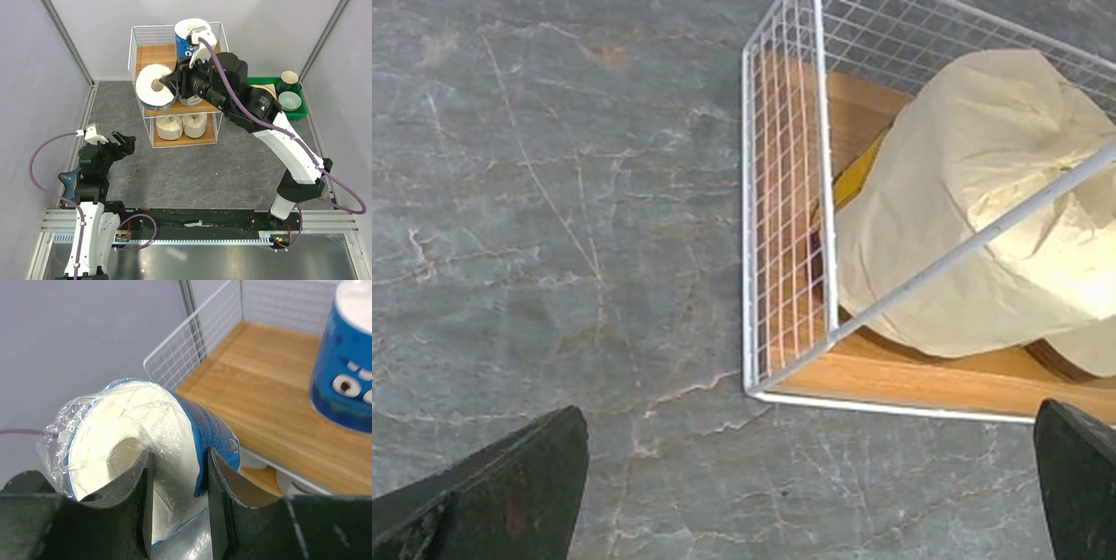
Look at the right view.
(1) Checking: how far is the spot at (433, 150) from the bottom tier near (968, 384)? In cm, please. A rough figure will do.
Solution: The distance separating the spot at (433, 150) and the bottom tier near (968, 384) is roughly 28 centimeters.
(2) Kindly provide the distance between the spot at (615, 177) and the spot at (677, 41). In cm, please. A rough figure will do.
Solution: A straight line from the spot at (615, 177) to the spot at (677, 41) would be 10 centimeters long.
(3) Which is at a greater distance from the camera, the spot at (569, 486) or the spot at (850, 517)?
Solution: Of the spot at (569, 486) and the spot at (850, 517), the more remote from the camera is the spot at (850, 517).
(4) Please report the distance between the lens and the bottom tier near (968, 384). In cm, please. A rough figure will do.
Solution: The picture puts the bottom tier near (968, 384) at a depth of 41 centimeters.
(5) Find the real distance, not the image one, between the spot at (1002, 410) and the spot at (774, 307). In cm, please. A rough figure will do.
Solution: The spot at (1002, 410) and the spot at (774, 307) are 14 centimeters apart.
